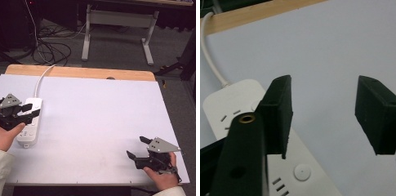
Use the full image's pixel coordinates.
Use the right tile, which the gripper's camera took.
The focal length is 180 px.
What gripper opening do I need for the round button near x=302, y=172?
15 mm
